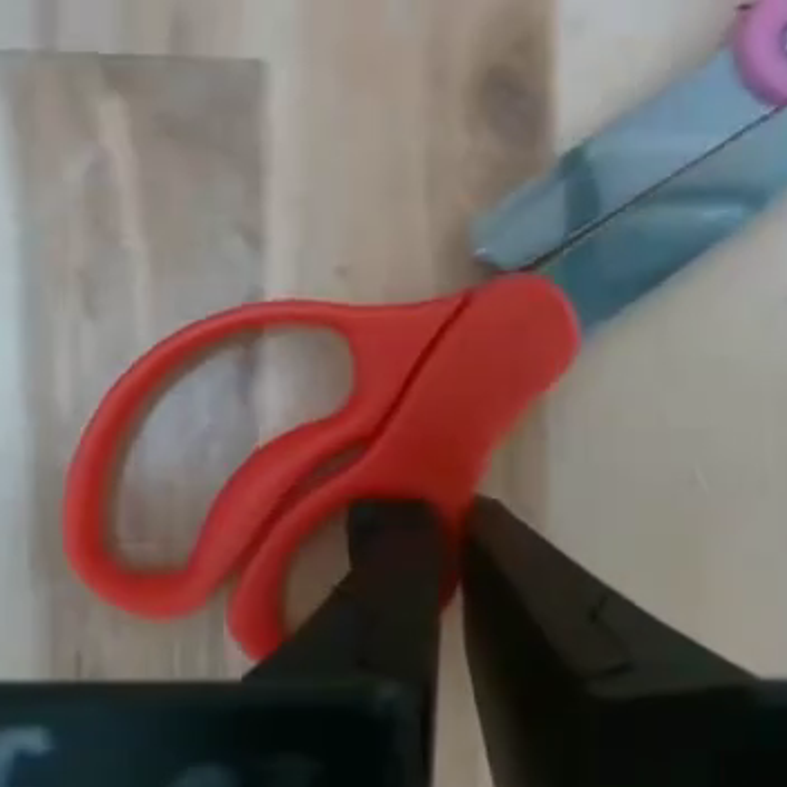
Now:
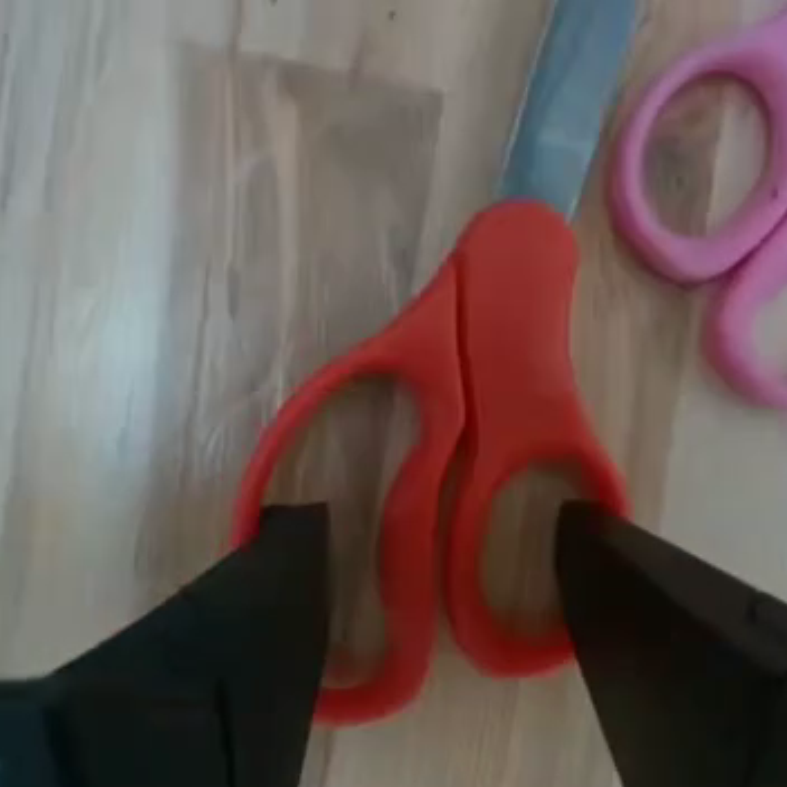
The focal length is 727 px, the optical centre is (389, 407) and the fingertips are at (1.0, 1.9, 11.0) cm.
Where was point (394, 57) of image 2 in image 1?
[210, 33]
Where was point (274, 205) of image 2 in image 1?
[114, 199]
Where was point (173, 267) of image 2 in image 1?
[24, 276]
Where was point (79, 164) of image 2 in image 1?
out of view
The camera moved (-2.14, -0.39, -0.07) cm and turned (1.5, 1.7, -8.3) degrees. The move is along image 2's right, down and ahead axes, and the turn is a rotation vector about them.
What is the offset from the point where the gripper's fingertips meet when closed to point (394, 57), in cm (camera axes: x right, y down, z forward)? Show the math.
In image 1: (210, 33)
Lens distortion: small
Corrected for the turn = (210, 33) rotated by (-1.5, -1.7, 8.3) degrees = (244, 31)
Parallax in x = 244 - 394 = -150 px
Pixels from centre = 244 - 389 = -145 px
Depth = (focal length × move right - pixels from centre × move ahead) / parallax = (727 × (-2.14) - (-145) × (-0.07)) / (-150) = (-1555.78 - 10.15) / (-150) = -1565.93 / (-150) = 10.4 cm
Right of the camera = (x - centre x) × depth / focal length = (394 - 389) × 10.4 / 727 = 0.1 cm
Down from the camera = (y - centre y) × depth / focal length = (57 - 407) × 10.4 / 727 = -5.0 cm
From the fingertips = (right, down, depth) - fingertips = (0.1, -5.0, 10.4) - (1.0, 1.9, 11.0) = (-0.9, -6.9, -0.6) cm
Between the fingers? no
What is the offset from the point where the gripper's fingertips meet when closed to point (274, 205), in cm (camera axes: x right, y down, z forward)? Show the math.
In image 1: (114, 199)
Lens distortion: small
Corrected for the turn = (114, 199) rotated by (-1.5, -1.7, 8.3) degrees = (123, 178)
Parallax in x = 123 - 274 = -151 px
Pixels from centre = 123 - 389 = -266 px
Depth = (focal length × move right - pixels from centre × move ahead) / parallax = (727 × (-2.14) - (-266) × (-0.07)) / (-151) = (-1555.78 - 18.62) / (-151) = -1574.4 / (-151) = 10.4 cm
Right of the camera = (x - centre x) × depth / focal length = (274 - 389) × 10.4 / 727 = -1.6 cm
Down from the camera = (y - centre y) × depth / focal length = (205 - 407) × 10.4 / 727 = -2.9 cm
From the fingertips = (right, down, depth) - fingertips = (-1.6, -2.9, 10.4) - (1.0, 1.9, 11.0) = (-2.6, -4.8, -0.6) cm
Between the fingers? no
